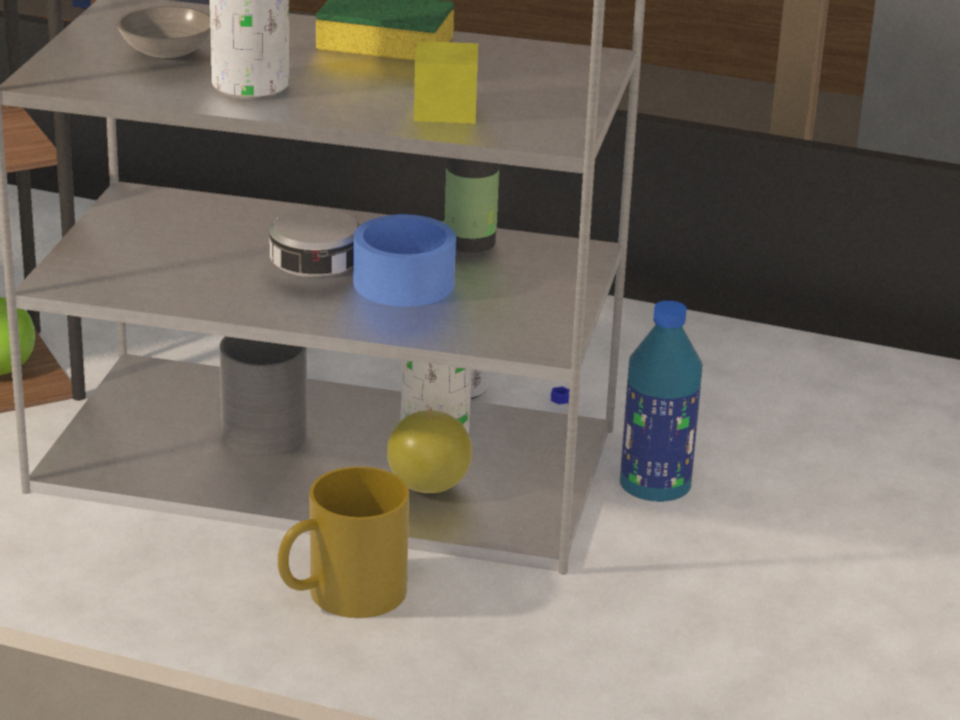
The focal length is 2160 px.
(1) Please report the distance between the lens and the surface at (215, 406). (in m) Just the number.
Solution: 2.16
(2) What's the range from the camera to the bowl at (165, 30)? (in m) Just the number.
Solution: 1.95
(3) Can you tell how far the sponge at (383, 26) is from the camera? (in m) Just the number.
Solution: 1.92
